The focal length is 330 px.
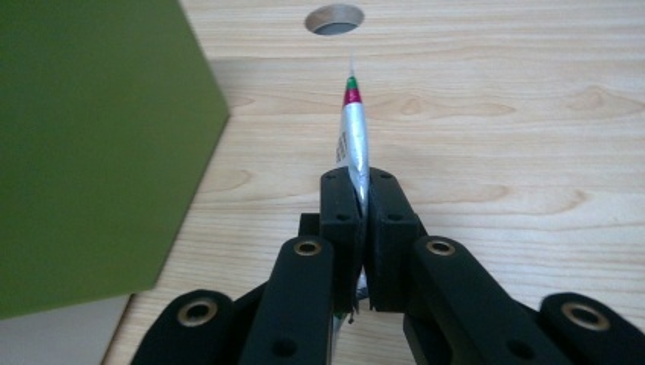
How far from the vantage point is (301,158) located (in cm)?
19.2

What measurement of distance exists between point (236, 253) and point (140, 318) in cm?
5.0

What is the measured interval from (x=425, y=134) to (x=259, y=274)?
0.390ft

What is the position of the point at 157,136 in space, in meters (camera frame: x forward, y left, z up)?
(0.151, 0.075, 0.021)

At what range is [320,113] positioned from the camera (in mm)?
212

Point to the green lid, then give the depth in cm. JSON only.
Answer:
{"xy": [92, 152], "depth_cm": 11.7}

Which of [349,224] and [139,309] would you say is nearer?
[349,224]

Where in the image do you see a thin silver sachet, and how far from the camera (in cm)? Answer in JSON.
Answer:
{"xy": [353, 137], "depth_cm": 10.0}

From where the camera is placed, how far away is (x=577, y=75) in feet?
0.67

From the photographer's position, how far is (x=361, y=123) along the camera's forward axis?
10.1 cm

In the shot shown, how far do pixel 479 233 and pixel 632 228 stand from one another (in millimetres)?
63

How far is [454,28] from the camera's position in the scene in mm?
248

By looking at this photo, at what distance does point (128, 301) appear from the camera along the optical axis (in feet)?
0.50

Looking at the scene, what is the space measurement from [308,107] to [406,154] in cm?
7.4

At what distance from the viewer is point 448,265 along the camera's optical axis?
67 mm

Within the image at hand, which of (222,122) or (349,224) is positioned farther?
(222,122)

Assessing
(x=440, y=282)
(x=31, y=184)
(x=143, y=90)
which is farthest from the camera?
(x=143, y=90)

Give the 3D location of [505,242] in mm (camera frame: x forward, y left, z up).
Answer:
(147, -82, -27)

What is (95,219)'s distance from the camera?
0.12m
